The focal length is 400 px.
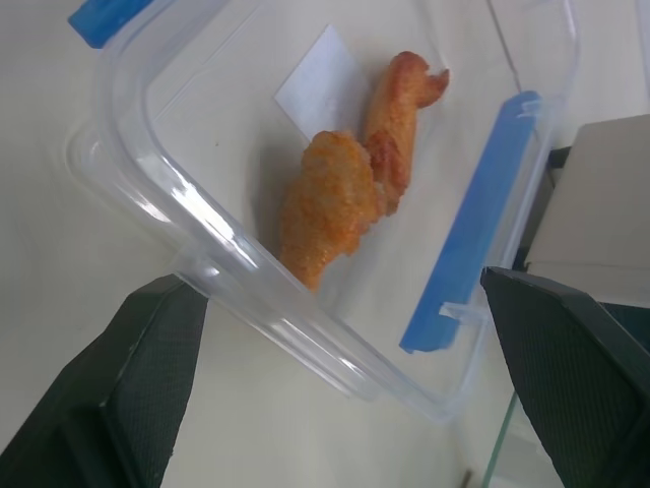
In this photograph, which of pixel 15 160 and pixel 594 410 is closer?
pixel 594 410

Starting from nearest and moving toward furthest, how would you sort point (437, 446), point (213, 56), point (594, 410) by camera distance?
point (594, 410) → point (213, 56) → point (437, 446)

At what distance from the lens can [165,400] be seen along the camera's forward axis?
2.82 inches

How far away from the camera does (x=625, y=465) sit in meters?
0.058

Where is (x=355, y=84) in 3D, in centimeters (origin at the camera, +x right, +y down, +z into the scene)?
(1.4, -7.2, 17.9)

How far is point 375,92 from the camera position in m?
0.181

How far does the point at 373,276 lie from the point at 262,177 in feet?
0.234

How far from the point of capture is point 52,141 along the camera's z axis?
0.351 ft

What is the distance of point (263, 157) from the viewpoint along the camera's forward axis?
0.493ft

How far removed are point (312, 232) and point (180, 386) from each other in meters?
0.074

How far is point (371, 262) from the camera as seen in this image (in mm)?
187

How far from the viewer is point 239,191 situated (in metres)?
0.142

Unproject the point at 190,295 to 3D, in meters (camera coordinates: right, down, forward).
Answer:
(-0.029, 0.011, 0.086)

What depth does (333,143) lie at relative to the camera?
143 mm

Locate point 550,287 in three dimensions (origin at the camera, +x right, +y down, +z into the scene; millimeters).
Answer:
(45, 8, 78)

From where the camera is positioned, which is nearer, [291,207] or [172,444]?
[172,444]

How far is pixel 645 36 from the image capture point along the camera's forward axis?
45.6cm

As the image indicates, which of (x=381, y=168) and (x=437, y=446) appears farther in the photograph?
(x=437, y=446)

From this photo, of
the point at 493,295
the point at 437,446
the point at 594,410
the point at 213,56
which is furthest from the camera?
the point at 437,446

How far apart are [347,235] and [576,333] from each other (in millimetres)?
82

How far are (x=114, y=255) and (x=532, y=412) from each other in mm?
114

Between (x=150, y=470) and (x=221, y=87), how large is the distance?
11.9cm
